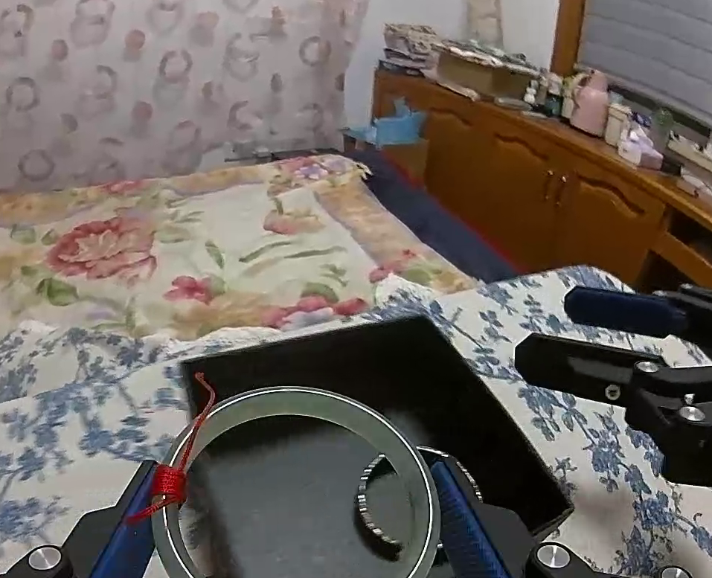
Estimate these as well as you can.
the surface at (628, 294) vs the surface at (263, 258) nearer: surface at (628, 294)
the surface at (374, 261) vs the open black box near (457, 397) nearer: open black box near (457, 397)
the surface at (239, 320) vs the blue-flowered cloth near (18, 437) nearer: blue-flowered cloth near (18, 437)
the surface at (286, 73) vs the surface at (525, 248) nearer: surface at (525, 248)
